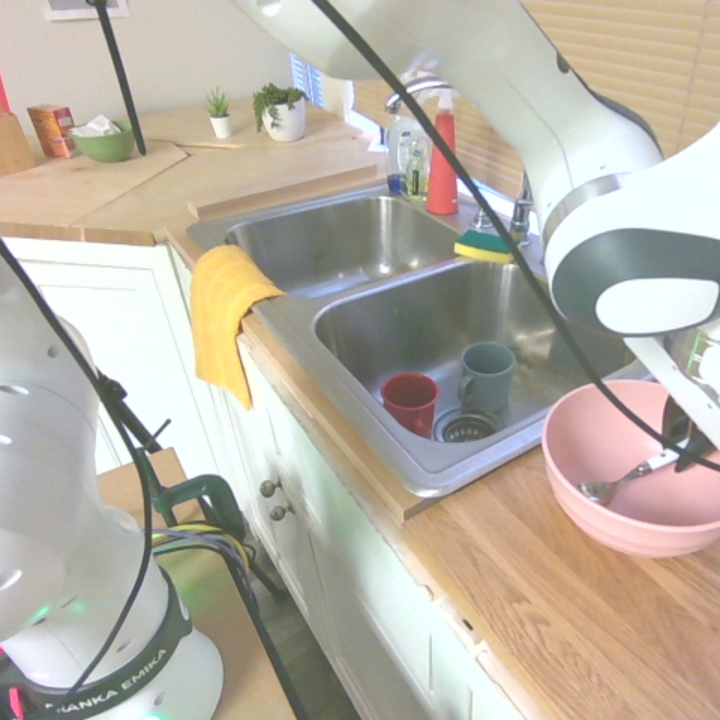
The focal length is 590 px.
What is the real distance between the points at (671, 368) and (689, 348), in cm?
8.2
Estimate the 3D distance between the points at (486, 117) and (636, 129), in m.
0.105
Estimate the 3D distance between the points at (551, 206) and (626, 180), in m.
0.052
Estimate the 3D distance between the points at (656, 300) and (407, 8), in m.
0.207
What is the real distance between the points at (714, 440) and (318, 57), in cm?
39.8
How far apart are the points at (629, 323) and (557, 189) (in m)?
0.100
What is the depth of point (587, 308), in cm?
35.6
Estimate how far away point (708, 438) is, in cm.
49.4
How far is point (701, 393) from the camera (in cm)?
46.8
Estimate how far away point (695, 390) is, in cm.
47.4
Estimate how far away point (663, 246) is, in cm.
32.9
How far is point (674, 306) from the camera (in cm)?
34.8
